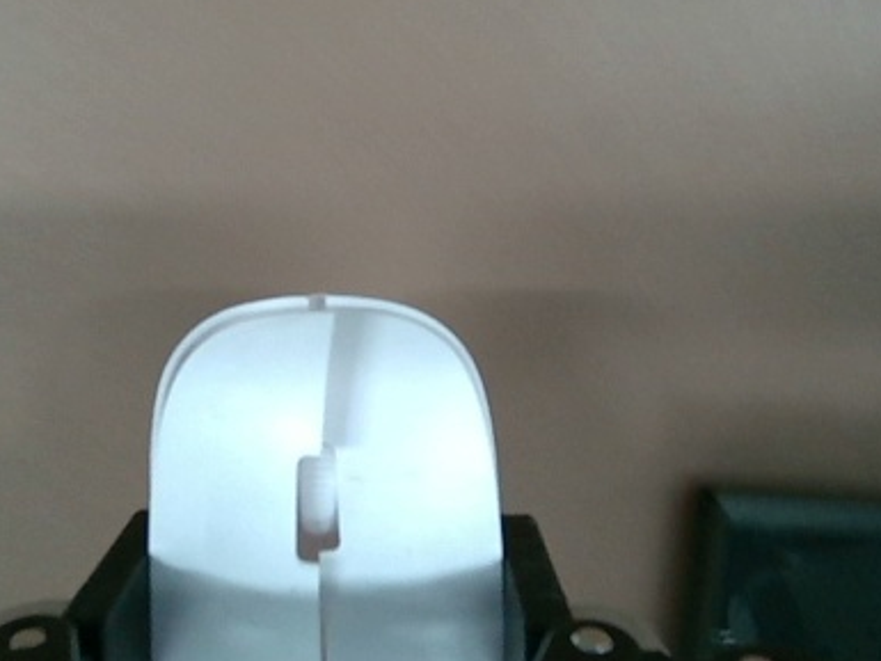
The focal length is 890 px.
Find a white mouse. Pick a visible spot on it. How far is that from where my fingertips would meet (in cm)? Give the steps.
Where the fingertips would meet: pixel (333, 589), depth ≈ 16.4 cm
White mouse: pixel (323, 495), depth ≈ 13.1 cm
Ahead = object depth - fingertip depth = 13.1 - 16.4 = -3.3 cm
Right of the fingertips ≈ 0.1 cm
Down from the fingertips ≈ -2.7 cm
Total distance = sqrt(ahead^2 + right^2 + down^2) = sqrt((-3.3)^2 + 0.1^2 + (-2.7)^2) = 4.3 cm
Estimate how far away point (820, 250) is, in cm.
20.8
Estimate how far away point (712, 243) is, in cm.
20.8
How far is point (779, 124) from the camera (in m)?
0.20
